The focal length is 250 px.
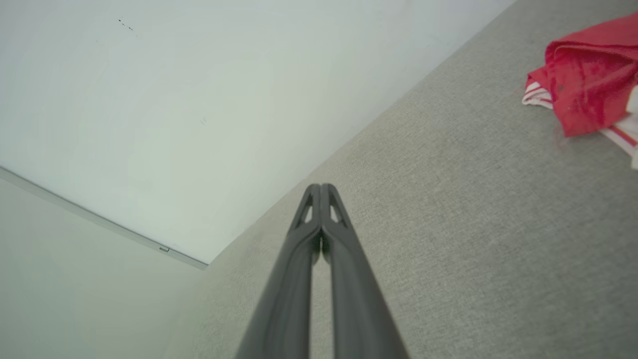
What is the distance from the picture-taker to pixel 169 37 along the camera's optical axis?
1.823ft

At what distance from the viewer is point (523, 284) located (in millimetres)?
146

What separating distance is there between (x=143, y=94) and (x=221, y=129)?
21.8 centimetres

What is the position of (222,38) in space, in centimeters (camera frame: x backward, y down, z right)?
(-55.1, -31.6, -22.0)

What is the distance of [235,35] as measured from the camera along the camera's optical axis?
545 millimetres

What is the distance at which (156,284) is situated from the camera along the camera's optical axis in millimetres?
976

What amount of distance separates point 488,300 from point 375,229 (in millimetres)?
120

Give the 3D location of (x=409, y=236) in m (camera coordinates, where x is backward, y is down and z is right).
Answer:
(-0.224, 0.055, 0.085)

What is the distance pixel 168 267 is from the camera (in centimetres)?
103.3

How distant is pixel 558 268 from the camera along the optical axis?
0.452ft

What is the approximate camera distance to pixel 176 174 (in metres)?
0.79

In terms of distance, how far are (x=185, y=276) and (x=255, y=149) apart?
740 millimetres

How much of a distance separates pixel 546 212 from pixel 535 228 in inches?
0.52

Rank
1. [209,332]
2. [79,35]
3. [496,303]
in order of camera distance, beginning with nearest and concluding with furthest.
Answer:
[496,303], [209,332], [79,35]

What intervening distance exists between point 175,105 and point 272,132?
10.59 inches

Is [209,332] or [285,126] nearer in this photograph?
[209,332]

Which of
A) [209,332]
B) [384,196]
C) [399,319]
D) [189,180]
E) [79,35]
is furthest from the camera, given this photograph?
[189,180]

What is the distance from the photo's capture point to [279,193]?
81.5cm

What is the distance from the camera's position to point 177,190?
0.84 m

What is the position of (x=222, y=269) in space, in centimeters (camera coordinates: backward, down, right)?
(-58.0, 22.3, -23.0)

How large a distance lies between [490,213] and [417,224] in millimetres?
59

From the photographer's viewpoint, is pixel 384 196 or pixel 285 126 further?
pixel 285 126

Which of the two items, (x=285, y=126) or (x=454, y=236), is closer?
(x=454, y=236)
